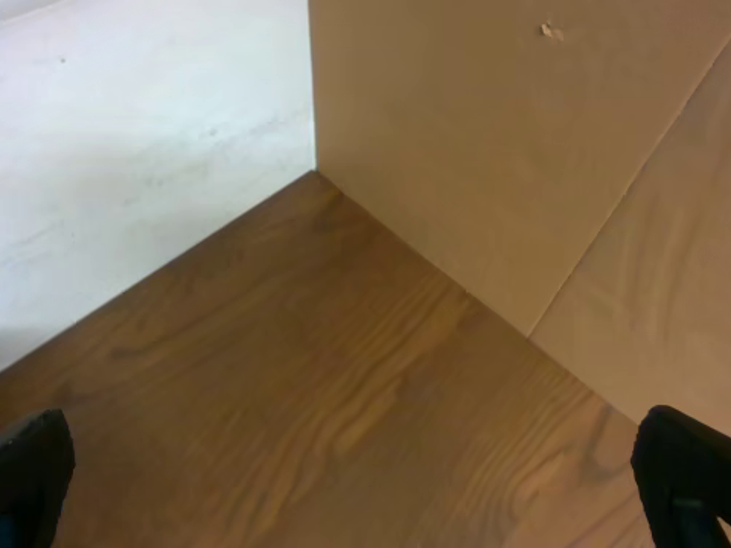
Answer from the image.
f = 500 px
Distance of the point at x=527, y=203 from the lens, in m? 0.500 m
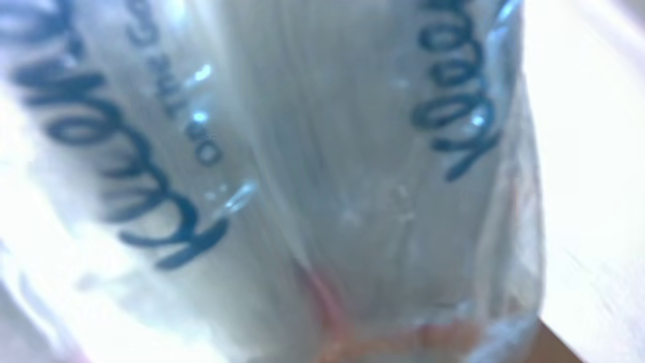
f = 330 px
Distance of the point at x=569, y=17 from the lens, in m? 0.286 m
